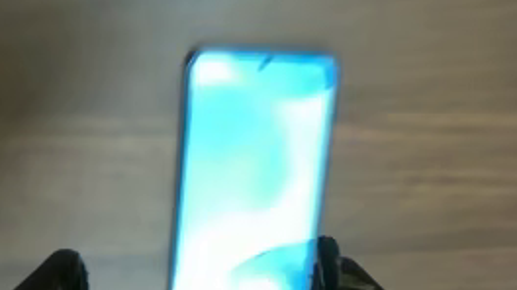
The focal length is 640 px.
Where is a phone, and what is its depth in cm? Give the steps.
Location: (261, 91)
Edges: (177, 191), (320, 201)
Size in the image = sqrt((320 - 177)^2 + (201 - 191)^2) = 143 px
Real size ≈ 7.6 cm
Distance from the camera = focal length * real size / size in the image = 640 * 7.6 / 143 = 34.0 cm
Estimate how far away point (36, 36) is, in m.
0.296
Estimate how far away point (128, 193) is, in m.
0.322
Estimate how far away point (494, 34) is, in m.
0.345
